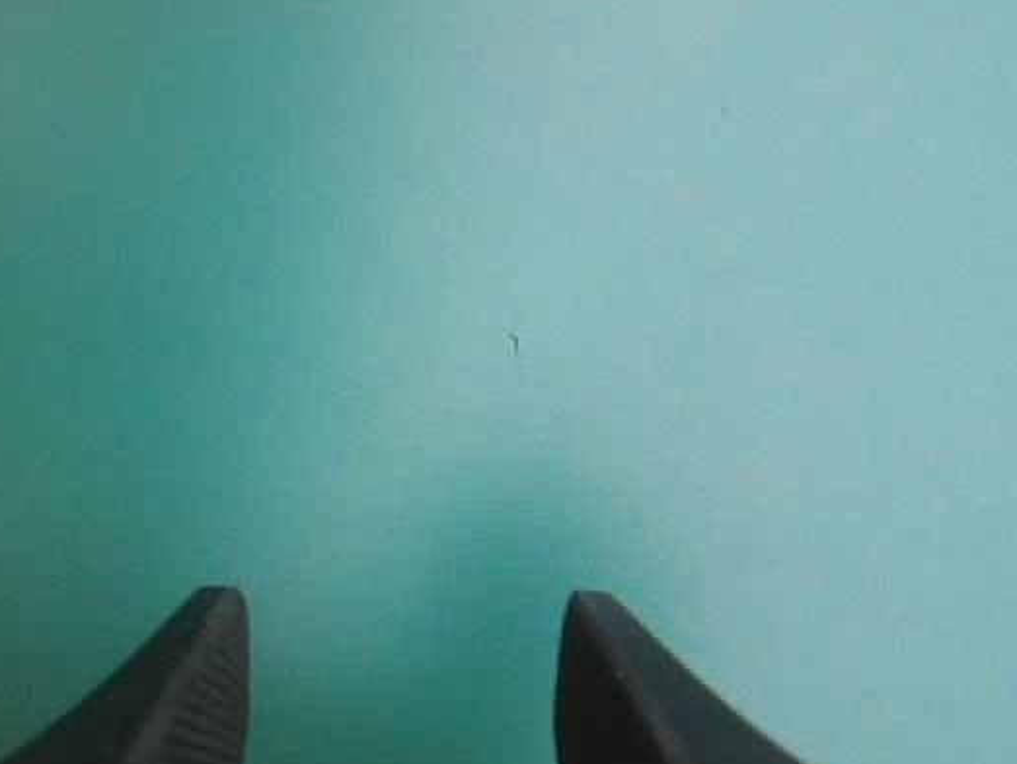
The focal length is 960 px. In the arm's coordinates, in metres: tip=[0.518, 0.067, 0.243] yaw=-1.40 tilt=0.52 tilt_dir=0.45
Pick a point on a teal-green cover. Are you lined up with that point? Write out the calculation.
Teal-green cover: at (552, 275)
Where the gripper would land: (477, 594)
Error right in the image ~ 0.021 m
Error up in the image ~ 0.093 m
Image right, in the arm's axes = (cos(yaw), sin(yaw)) = (cos(-1.40), sin(-1.40)) = (0.170, -0.985)
Image up, in the arm's axes = (-sin(yaw), cos(yaw)) = (0.985, 0.170)
Move = error right * image right + error up * image up = 0.021 * (0.170, -0.985) + 0.093 * (0.985, 0.170) = (0.095, -0.005) m
New position = tip + move = (0.518, 0.067) + (0.095, -0.005) = (0.613, 0.062) m
Length of the move = sqrt(0.095**2 + (-0.005)**2) = 0.095 m
Lined up (within 0.02 m)? 0.095 >= 0.02, so no
